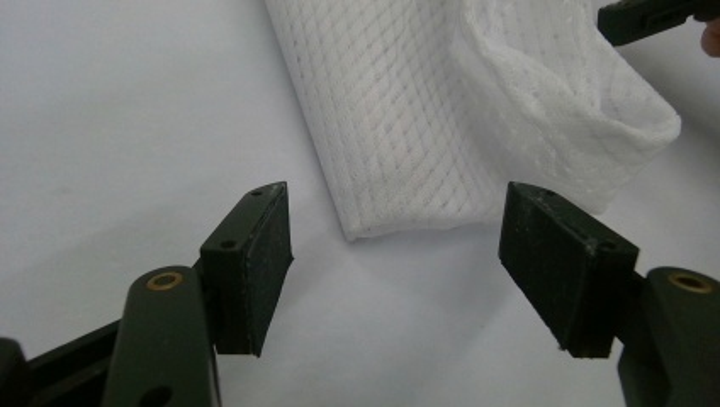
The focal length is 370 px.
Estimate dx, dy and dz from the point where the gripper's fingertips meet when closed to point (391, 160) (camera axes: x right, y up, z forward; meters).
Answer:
(0.003, 0.019, 0.036)

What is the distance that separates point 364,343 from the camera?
141 mm

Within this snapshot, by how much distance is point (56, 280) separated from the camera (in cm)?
11.8

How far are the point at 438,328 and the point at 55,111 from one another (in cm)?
17.2

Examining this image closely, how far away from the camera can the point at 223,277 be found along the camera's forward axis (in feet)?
0.232

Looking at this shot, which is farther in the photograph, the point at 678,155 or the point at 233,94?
the point at 678,155

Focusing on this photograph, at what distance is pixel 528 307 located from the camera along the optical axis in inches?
6.73

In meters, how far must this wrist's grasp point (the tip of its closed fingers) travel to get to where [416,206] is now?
0.036

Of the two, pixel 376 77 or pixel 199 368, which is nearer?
pixel 199 368

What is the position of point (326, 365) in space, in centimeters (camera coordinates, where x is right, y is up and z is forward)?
(-1.2, -5.9, 13.4)

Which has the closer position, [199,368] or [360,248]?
[199,368]

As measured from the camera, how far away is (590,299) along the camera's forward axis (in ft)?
0.238

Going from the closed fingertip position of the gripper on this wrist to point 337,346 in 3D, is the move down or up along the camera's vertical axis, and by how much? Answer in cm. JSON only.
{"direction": "down", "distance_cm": 5.2}

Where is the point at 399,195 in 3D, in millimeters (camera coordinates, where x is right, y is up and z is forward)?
(16, 3, 145)

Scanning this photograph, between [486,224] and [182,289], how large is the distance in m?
0.149

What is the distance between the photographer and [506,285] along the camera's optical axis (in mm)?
172

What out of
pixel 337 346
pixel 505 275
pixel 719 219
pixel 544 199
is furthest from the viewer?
pixel 719 219

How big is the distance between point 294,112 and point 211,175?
4.9 centimetres

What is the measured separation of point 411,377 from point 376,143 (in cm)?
9.3

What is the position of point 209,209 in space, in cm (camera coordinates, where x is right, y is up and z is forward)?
(-5.8, -0.2, 14.2)

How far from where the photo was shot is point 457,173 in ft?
0.496

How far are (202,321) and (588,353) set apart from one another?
76 millimetres

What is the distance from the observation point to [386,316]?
0.148 meters

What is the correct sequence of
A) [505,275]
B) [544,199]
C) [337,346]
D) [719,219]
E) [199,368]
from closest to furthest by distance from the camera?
[199,368] < [544,199] < [337,346] < [505,275] < [719,219]

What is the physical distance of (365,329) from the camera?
14.3 centimetres

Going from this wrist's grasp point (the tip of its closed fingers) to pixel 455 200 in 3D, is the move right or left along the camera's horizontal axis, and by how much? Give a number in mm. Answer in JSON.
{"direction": "right", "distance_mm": 29}

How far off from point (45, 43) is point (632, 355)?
0.215m
